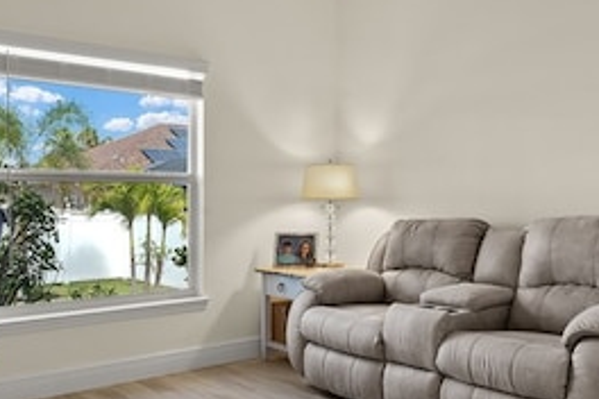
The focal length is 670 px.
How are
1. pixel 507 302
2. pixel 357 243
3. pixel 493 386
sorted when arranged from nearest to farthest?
pixel 493 386
pixel 507 302
pixel 357 243

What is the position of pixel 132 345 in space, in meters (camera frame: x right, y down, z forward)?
(-0.98, 0.87, 4.10)

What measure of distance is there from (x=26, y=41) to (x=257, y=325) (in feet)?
7.47

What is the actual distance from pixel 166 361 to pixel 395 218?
175 cm

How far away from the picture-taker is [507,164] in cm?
390

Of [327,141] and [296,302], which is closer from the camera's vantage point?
[296,302]

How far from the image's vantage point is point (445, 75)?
14.0 ft

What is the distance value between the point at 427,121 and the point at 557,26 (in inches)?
40.7

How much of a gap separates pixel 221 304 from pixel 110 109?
4.67 feet

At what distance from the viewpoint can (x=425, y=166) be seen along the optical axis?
4.39 meters

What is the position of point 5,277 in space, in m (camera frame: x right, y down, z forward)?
(-1.58, 0.42, 3.78)

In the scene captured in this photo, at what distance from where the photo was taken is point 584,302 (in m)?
3.01

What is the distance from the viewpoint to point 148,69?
13.8 feet

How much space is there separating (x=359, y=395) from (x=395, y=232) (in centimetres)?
113

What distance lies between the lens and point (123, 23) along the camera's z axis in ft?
13.4

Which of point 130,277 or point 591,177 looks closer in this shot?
point 591,177

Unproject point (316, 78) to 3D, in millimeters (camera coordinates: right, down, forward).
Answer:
(140, -897, 4977)

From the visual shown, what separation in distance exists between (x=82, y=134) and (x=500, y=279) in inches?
98.7

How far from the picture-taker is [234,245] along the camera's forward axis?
4552 mm

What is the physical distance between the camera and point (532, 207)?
148 inches

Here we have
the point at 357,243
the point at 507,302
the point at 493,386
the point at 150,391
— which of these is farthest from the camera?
the point at 357,243

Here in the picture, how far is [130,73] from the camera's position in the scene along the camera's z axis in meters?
4.11
